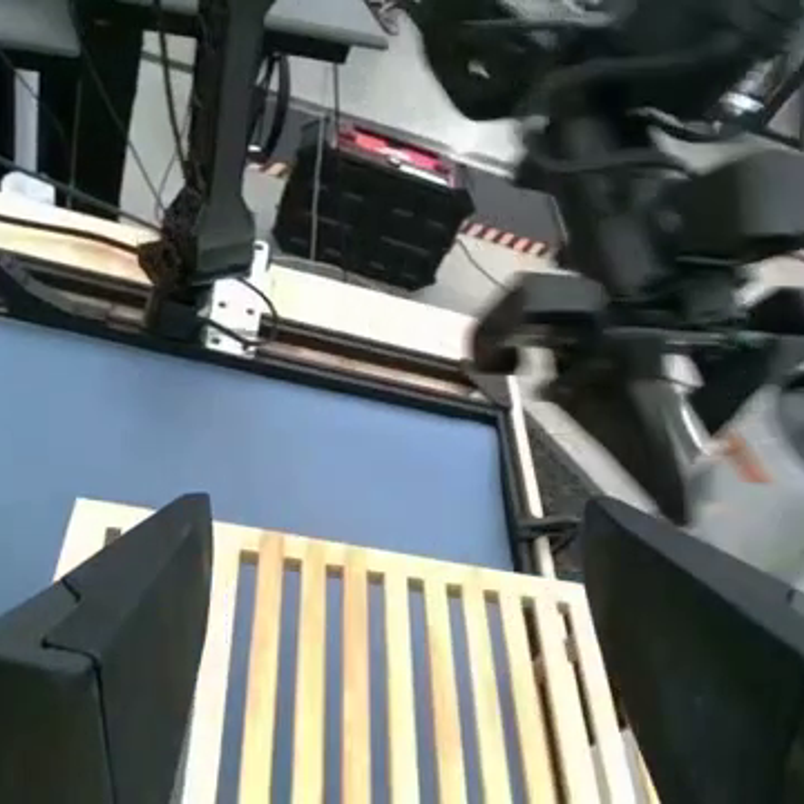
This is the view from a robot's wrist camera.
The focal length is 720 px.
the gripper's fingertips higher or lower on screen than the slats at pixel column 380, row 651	higher
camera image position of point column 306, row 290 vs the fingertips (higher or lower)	higher
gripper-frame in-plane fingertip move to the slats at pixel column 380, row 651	right by 1 cm, then down by 24 cm
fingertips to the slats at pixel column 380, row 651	36 cm
